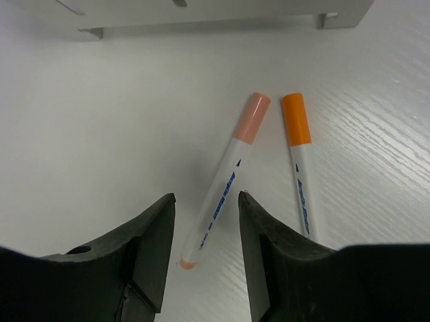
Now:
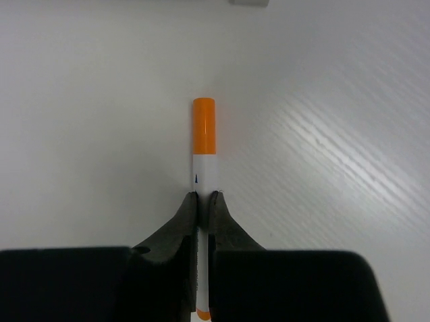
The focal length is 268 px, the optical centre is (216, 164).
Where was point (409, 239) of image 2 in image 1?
out of view
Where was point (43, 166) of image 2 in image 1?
[158, 189]
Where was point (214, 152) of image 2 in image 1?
moved
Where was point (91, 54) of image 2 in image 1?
[196, 89]
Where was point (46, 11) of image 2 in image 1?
[156, 57]
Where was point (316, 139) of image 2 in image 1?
[417, 155]
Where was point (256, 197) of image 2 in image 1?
[357, 213]
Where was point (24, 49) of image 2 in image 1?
[139, 90]
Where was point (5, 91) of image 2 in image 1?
[125, 127]
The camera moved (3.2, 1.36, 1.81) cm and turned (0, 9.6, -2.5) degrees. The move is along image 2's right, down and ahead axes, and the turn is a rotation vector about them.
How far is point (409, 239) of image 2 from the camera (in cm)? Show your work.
Match in image 1: out of view, so can't triangulate
Depth by eye: about 14.8 cm
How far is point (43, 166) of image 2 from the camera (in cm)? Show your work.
Match in image 1: (158, 189)
Lens distortion: small
Corrected for the turn = (158, 189) rotated by (0, -9.6, 2.5) degrees = (108, 187)
Parallax in x = 108 - 43 = 65 px
Pixels from centre = 108 - 216 = -108 px
Depth = (focal length * move right - pixels from centre * move ahead) / parallax = (268 * 3.2 - (-108) * 1.81) / 65 = (857.6 - (-195.48)) / 65 = 1053.08 / 65 = 16.2 cm
